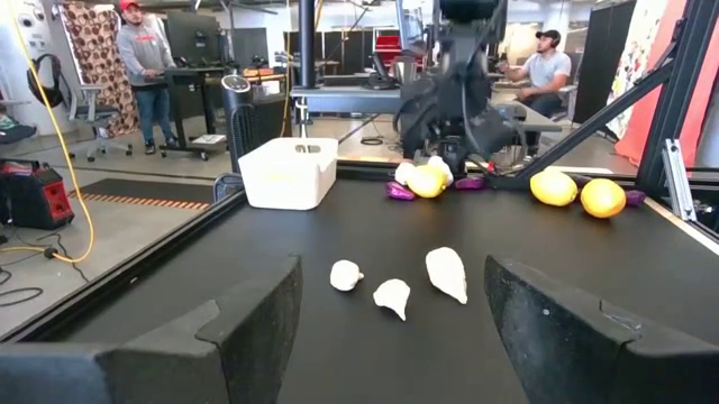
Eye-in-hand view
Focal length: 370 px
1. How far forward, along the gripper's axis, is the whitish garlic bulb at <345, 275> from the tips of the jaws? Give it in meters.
0.256 meters.
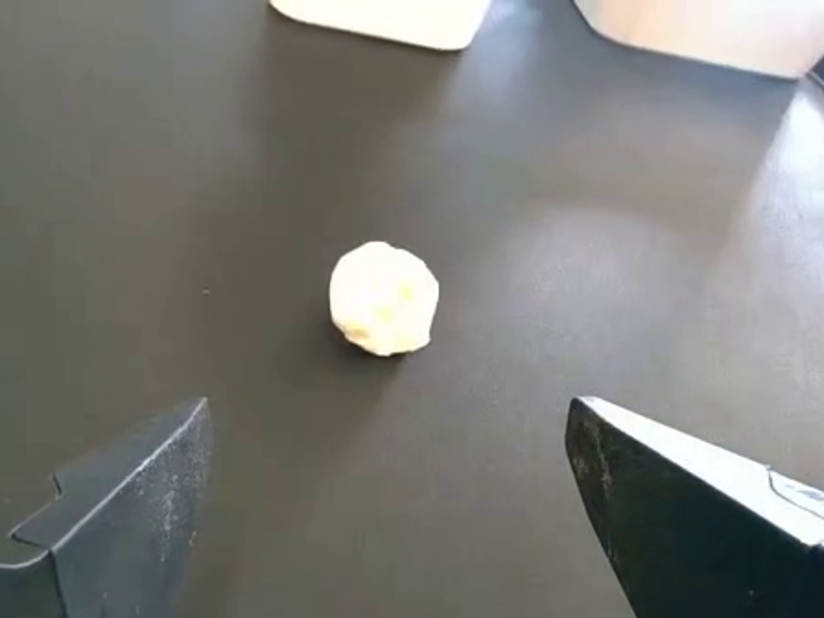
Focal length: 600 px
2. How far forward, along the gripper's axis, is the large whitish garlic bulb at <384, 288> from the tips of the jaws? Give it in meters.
0.070 meters.
